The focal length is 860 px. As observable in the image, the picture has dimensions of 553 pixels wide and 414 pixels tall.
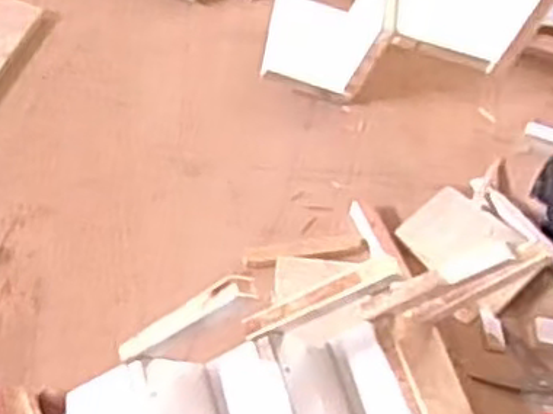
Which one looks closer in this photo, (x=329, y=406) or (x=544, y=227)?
(x=329, y=406)

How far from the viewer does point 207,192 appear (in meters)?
0.954

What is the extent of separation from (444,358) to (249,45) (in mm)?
434

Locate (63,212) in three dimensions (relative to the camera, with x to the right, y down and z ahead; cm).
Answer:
(-23.2, 0.7, 91.7)

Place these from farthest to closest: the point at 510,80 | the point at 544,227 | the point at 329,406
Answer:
the point at 510,80, the point at 544,227, the point at 329,406

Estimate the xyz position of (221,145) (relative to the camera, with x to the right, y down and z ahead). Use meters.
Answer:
(-0.064, -0.070, 0.986)

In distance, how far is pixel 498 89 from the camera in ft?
3.526

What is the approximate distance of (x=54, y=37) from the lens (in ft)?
3.424

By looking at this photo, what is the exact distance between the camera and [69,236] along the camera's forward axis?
2.958 feet

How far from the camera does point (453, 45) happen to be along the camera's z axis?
980mm

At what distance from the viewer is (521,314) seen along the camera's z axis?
35.97 inches

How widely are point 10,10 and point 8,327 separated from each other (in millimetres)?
436

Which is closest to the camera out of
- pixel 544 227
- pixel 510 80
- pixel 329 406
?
pixel 329 406

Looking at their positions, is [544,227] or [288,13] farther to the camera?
[288,13]

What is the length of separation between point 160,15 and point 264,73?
6.43 inches

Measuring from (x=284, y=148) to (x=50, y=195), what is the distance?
0.888ft

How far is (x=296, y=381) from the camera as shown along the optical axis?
759 mm

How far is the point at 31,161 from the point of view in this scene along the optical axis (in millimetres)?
943

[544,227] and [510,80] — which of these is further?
[510,80]

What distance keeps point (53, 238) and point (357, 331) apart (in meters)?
0.327

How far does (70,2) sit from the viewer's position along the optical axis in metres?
1.079

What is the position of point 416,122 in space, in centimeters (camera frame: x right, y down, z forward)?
(15.5, -9.8, 104.5)

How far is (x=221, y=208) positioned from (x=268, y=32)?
25.4 centimetres
